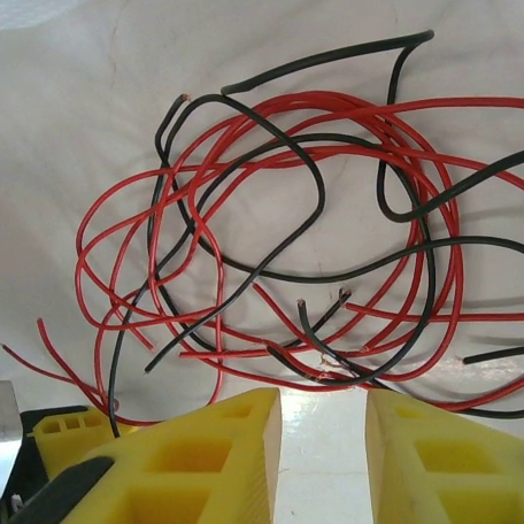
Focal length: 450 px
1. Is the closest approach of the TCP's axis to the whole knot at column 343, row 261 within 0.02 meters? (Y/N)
N
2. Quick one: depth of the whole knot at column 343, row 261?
Around 0.223 meters
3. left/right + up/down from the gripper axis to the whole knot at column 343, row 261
0.010 meters to the right, 0.034 meters down
